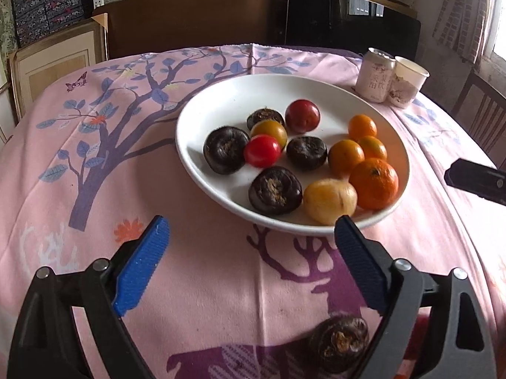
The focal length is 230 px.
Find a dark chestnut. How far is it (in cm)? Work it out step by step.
Pixel: (306, 152)
Edge pixels: (286, 153), (327, 153)
Apparent span = 327 - 286 = 41 px
Actual span: about 3.9 cm
Depth = focal length * actual span / apparent span = 230 * 3.9 / 41 = 21.9 cm
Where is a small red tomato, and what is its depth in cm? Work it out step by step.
Pixel: (264, 150)
Edge pixels: (252, 165), (272, 136)
Apparent span = sqrt((272 - 252)^2 + (165 - 136)^2) = 35 px
Actual span: about 2.9 cm
Depth = focal length * actual span / apparent span = 230 * 2.9 / 35 = 19.1 cm
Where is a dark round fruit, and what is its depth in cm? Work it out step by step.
Pixel: (276, 192)
Edge pixels: (248, 190), (302, 190)
Apparent span = 302 - 248 = 54 px
Actual span: about 4.2 cm
Depth = focal length * actual span / apparent span = 230 * 4.2 / 54 = 17.9 cm
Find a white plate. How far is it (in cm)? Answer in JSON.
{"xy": [224, 103], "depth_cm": 28.4}
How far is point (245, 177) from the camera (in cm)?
21.1
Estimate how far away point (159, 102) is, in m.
0.309
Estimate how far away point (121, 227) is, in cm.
16.6
